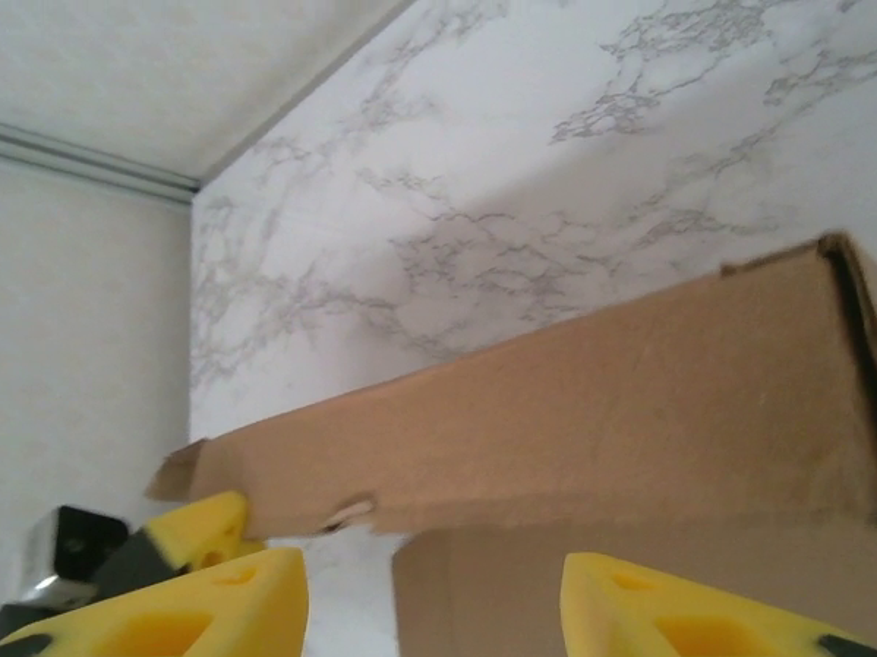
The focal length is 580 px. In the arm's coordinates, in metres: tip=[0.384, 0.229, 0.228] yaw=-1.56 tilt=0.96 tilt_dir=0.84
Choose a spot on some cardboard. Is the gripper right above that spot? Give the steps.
Cardboard: at (732, 394)
Where the gripper would land: (806, 499)
Gap right in the picture: about 0.027 m (as if seen from straight overhead; perspective puts the point's pixel left of the landing spot)
Gap up in the picture: about 0.032 m
Picture right, in the arm's axes = (cos(yaw), sin(yaw)) = (cos(-1.56), sin(-1.56)) = (0.011, -1.000)
Picture up, in the arm's axes = (-sin(yaw), cos(yaw)) = (1.000, 0.011)
Move = gap right * picture right + gap up * picture up = 0.027 * (0.011, -1.000) + 0.032 * (1.000, 0.011) = (0.032, -0.027) m
New position = tip + move = (0.384, 0.229) + (0.032, -0.027) = (0.416, 0.202) m
Length of the move = sqrt(0.032^2 + (-0.027)^2) = 0.042 m
Lined up (within 0.02 m)? 0.042 >= 0.02, so no
